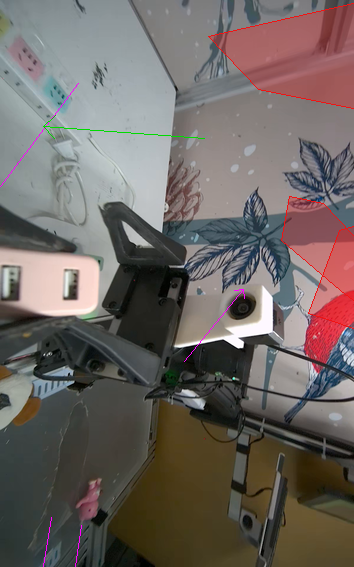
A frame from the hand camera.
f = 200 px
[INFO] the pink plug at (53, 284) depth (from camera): 0.076 meters
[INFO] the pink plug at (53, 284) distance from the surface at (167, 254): 0.109 meters
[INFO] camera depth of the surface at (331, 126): 0.512 meters
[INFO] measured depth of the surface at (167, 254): 0.176 meters
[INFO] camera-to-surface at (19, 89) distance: 0.274 meters
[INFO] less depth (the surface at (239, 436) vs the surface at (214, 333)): the surface at (214, 333)
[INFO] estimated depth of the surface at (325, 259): 0.503 meters
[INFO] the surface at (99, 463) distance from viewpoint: 0.491 meters
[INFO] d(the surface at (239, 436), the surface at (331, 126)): 0.885 meters
